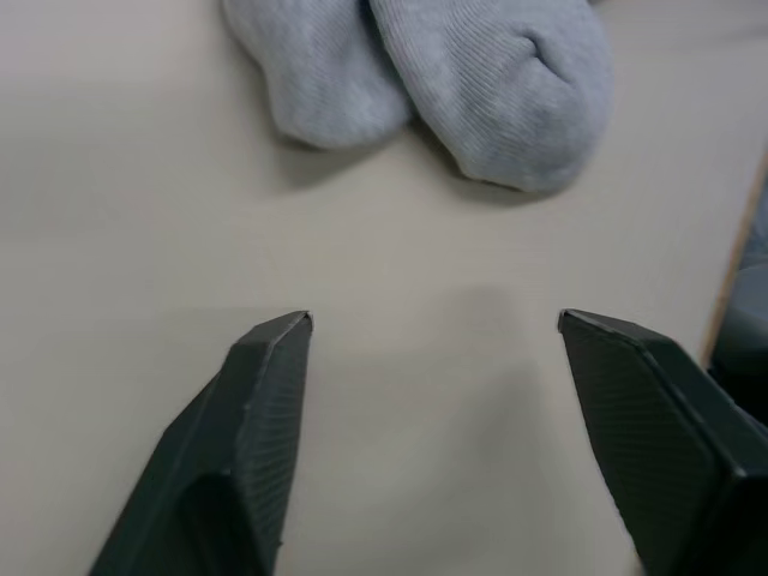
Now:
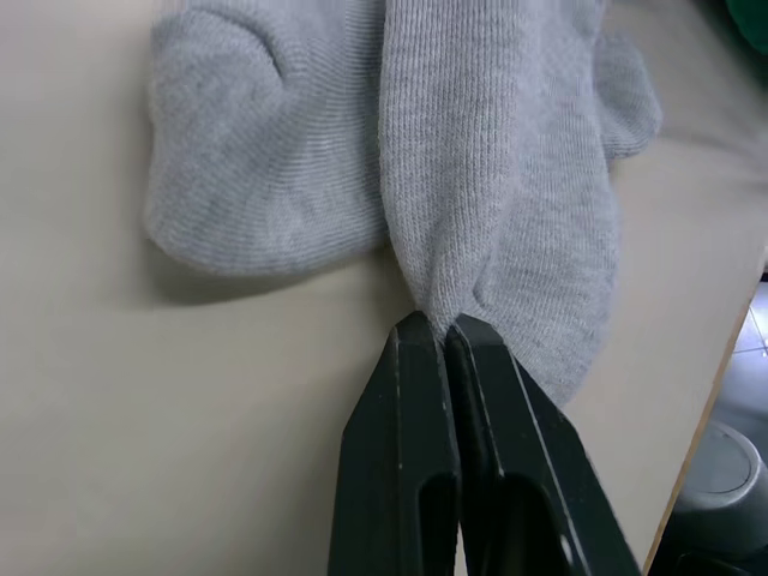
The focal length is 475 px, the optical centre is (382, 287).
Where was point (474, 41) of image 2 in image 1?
out of view
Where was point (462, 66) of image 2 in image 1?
out of view
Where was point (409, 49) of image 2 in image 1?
out of view
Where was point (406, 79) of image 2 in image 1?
out of view
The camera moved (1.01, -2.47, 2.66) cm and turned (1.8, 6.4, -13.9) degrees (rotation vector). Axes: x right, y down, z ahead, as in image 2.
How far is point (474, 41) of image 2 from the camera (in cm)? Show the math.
Same point in image 1: out of view, so can't triangulate
Estimated depth ≈ 9.6 cm
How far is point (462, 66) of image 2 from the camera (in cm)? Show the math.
Same point in image 1: out of view, so can't triangulate
Estimated depth ≈ 9.5 cm
